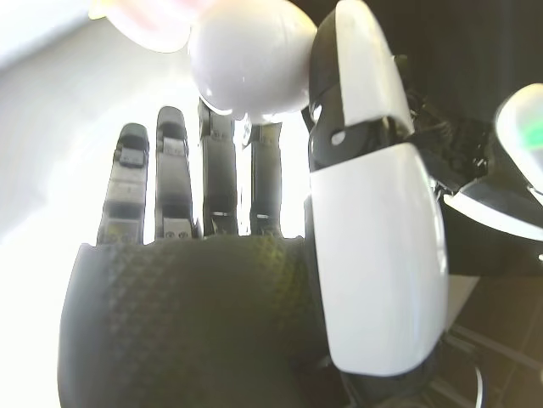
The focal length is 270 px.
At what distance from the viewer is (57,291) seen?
30.4 centimetres

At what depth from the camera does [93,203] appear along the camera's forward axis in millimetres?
307

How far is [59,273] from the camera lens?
0.991ft

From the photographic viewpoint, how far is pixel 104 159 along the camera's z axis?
30.2cm
